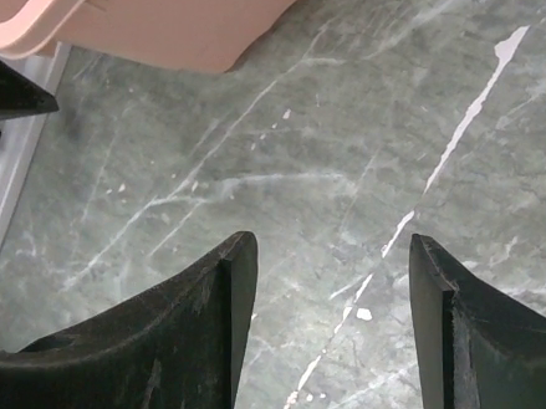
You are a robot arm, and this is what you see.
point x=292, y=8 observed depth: 34 cm
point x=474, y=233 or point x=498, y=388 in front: Point x=498, y=388
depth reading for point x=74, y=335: 9 cm
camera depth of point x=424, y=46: 29 cm
